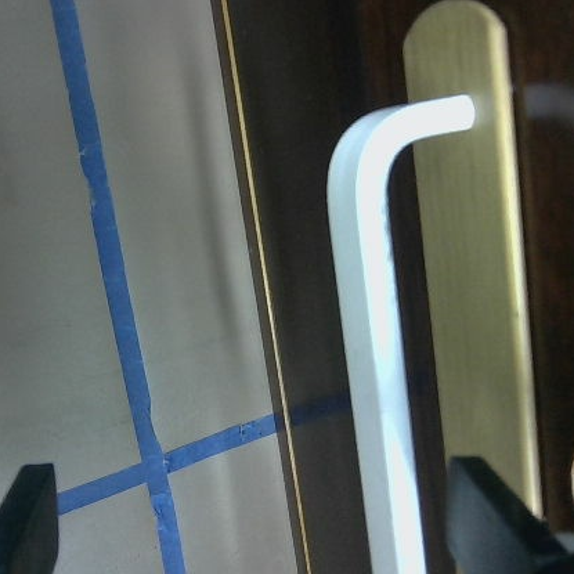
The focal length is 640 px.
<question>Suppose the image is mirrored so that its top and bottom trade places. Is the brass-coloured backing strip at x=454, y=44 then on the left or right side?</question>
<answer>right</answer>
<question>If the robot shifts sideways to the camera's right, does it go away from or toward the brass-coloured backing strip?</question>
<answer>toward</answer>
